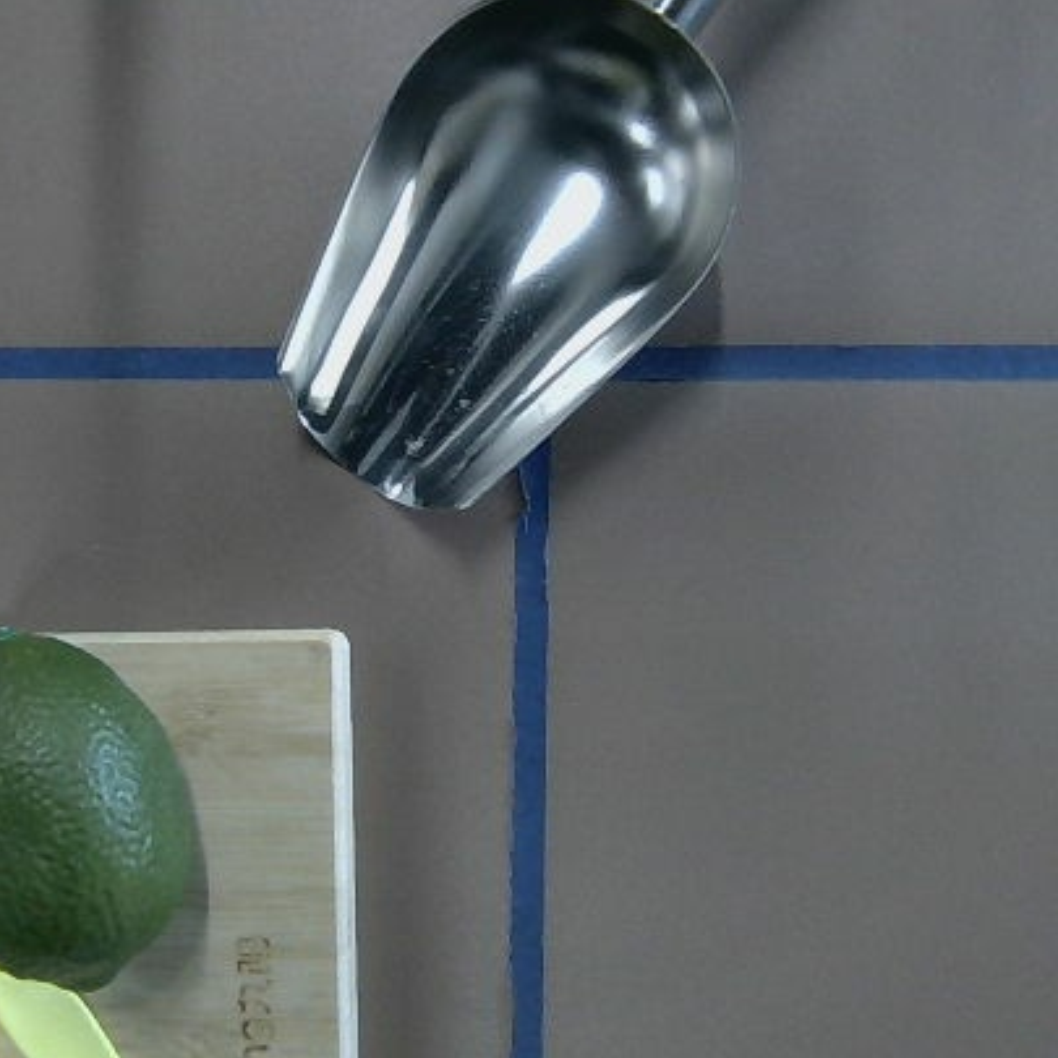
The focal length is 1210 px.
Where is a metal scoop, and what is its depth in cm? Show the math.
Position in the image: (542, 202)
Opposite edges: (394, 105), (717, 252)
Apparent span = sqrt((717 - 394)**2 + (252 - 105)**2) = 355 px
True span ~ 9.6 cm
Depth = focal length * true span / apparent span = 1210 * 9.6 / 355 = 32.7 cm
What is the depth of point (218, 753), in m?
0.350
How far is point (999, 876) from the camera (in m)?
0.344
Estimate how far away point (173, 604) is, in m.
0.368
